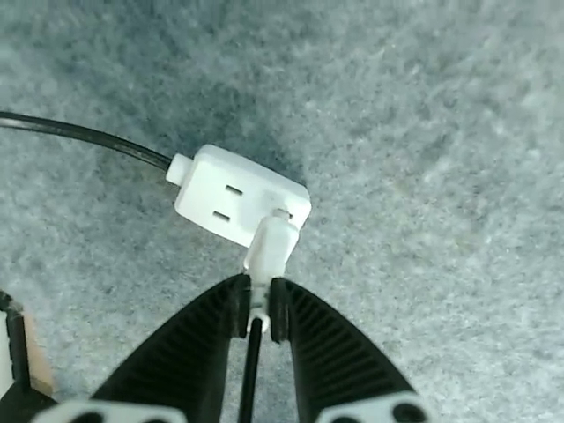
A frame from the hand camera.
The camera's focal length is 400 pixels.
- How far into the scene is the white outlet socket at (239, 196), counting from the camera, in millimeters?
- 149 millimetres
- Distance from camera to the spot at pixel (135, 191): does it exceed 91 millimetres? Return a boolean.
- True
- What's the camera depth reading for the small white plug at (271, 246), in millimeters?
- 130 millimetres
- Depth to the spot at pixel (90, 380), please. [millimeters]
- 214 millimetres
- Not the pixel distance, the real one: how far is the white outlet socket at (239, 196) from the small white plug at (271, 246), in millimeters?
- 29 millimetres
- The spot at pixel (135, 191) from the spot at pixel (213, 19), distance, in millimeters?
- 76 millimetres
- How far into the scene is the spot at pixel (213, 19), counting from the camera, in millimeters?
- 138 millimetres
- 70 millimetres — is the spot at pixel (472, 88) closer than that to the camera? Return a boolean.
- False
